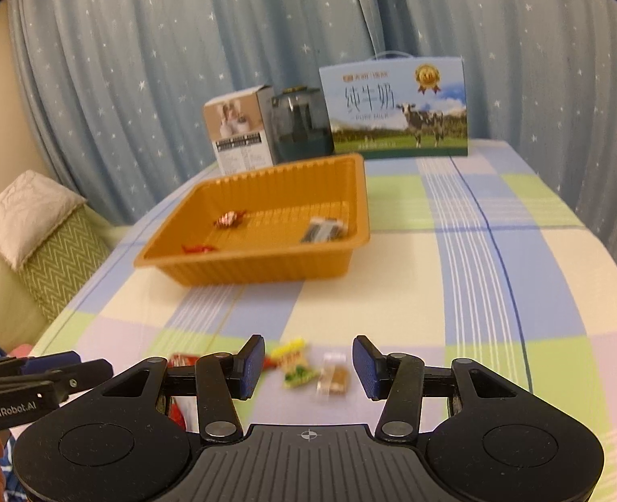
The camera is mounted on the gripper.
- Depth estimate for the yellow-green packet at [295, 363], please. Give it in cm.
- 23.4 centimetres
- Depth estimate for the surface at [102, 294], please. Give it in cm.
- 40.4 centimetres
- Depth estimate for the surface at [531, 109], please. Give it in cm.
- 57.2 centimetres
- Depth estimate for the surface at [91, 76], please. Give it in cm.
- 81.4 centimetres
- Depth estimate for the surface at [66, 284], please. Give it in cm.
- 85.8 centimetres
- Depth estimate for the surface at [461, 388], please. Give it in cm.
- 6.7 centimetres
